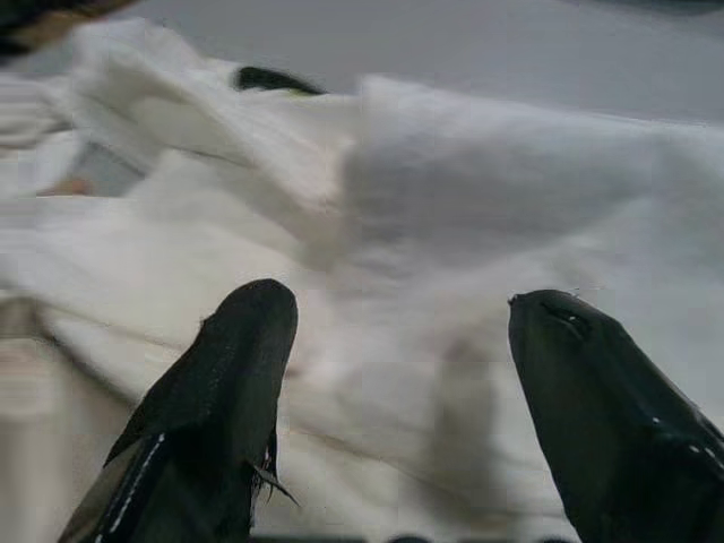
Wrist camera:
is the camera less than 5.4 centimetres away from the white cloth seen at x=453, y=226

No

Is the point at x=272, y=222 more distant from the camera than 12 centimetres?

Yes

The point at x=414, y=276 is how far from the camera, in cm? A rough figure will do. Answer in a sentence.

Relative to the camera, the point at x=414, y=276 sits at a depth of 13 centimetres.

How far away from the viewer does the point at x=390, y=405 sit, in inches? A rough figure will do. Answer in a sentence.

Relative to the camera, the point at x=390, y=405 sits at a depth of 5 inches.

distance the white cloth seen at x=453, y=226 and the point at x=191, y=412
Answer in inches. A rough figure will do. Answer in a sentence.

Taking depth into account, the white cloth seen at x=453, y=226 and the point at x=191, y=412 are 3 inches apart.

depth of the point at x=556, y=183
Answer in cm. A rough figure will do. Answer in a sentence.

Along the camera's viewing axis, the point at x=556, y=183 is 12 centimetres out.

